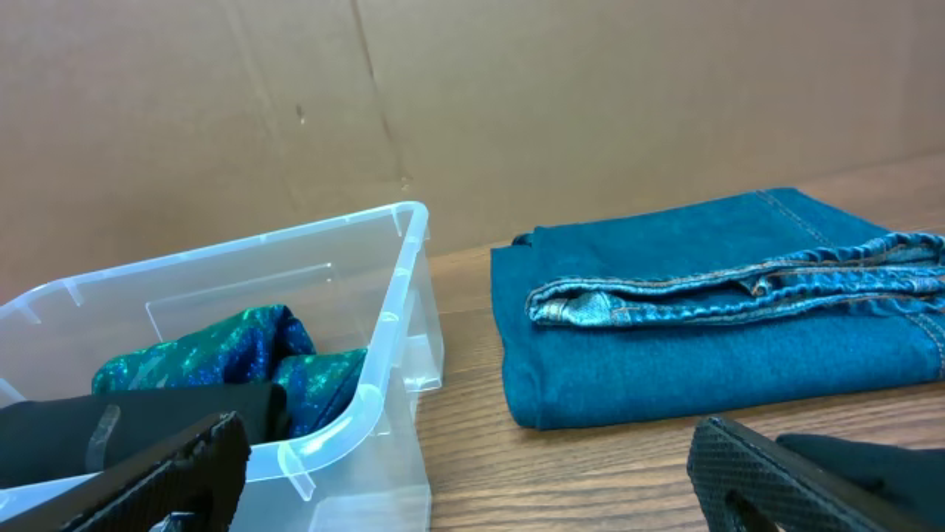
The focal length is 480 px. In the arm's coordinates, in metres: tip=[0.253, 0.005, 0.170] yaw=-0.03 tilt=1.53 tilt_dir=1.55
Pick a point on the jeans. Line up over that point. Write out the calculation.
Jeans: at (638, 280)
Going straight down, the gripper lands: below the image
Gap right in the image ≈ 0.102 m
Gap up in the image ≈ 0.247 m
Image right, in the arm's axes = (cos(yaw), sin(yaw)) = (cos(-0.03), sin(-0.03)) = (1.000, -0.030)
Image up, in the arm's axes = (-sin(yaw), cos(yaw)) = (0.030, 1.000)
Move = gap right × image right + gap up × image up = 0.102 × (1.000, -0.030) + 0.247 × (0.030, 1.000) = (0.109, 0.244) m
Target = tip + move = (0.253, 0.005) + (0.109, 0.244) = (0.362, 0.249) m
Length of the move = √(0.109² + 0.244²) = 0.267 m
Lined up to begin with (within 0.02 m)? 0.267 ≥ 0.02, so no
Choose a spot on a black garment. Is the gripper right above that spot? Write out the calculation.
Black garment: at (67, 436)
Going straight down, the gripper lands: below the image
Gap right in the image ≈ -0.285 m
Gap up in the image ≈ 0.149 m
Image right, in the arm's axes = (cos(yaw), sin(yaw)) = (cos(-0.03), sin(-0.03)) = (1.000, -0.030)
Image up, in the arm's axes = (-sin(yaw), cos(yaw)) = (0.030, 1.000)
Move = gap right × image right + gap up × image up = -0.285 × (1.000, -0.030) + 0.149 × (0.030, 1.000) = (-0.281, 0.158) m
Target = tip + move = (0.253, 0.005) + (-0.281, 0.158) = (-0.028, 0.163) m
Length of the move = √((-0.281)² + 0.158²) = 0.322 m
Lined up (within 0.02 m)? 0.322 ≥ 0.02, so no
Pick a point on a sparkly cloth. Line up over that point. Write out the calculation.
Sparkly cloth: at (254, 348)
Going straight down, the gripper lands: below the image
Gap right in the image ≈ -0.202 m
Gap up in the image ≈ 0.239 m
Image right, in the arm's axes = (cos(yaw), sin(yaw)) = (cos(-0.03), sin(-0.03)) = (1.000, -0.030)
Image up, in the arm's axes = (-sin(yaw), cos(yaw)) = (0.030, 1.000)
Move = gap right × image right + gap up × image up = -0.202 × (1.000, -0.030) + 0.239 × (0.030, 1.000) = (-0.195, 0.245) m
Target = tip + move = (0.253, 0.005) + (-0.195, 0.245) = (0.058, 0.250) m
Length of the move = √((-0.195)² + 0.245²) = 0.313 m
Lined up to begin with (within 0.02 m)? 0.313 ≥ 0.02, so no
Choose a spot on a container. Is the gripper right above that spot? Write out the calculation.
Container: at (335, 479)
Going straight down, the gripper lands: below the image
Gap right in the image ≈ -0.080 m
Gap up in the image ≈ 0.075 m
Image right, in the arm's axes = (cos(yaw), sin(yaw)) = (cos(-0.03), sin(-0.03)) = (1.000, -0.030)
Image up, in the arm's axes = (-sin(yaw), cos(yaw)) = (0.030, 1.000)
Move = gap right × image right + gap up × image up = -0.080 × (1.000, -0.030) + 0.075 × (0.030, 1.000) = (-0.078, 0.077) m
Target = tip + move = (0.253, 0.005) + (-0.078, 0.077) = (0.175, 0.082) m
Length of the move = √((-0.078)² + 0.077²) = 0.110 m
Lined up (within 0.02 m)? 0.110 ≥ 0.02, so no
